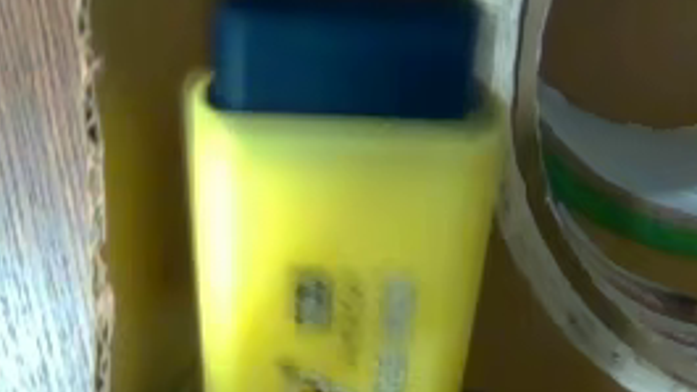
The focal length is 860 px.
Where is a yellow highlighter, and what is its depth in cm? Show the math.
Position in the image: (340, 114)
Edge pixels: (198, 292), (477, 292)
Span in the image = 477 − 198 = 279 px
True span ≈ 2.4 cm
Depth = focal length × true span ÷ span in the image = 860 × 2.4 ÷ 279 = 7.4 cm
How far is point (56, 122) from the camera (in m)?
0.181
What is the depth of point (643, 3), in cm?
16.4
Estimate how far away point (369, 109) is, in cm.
6.7
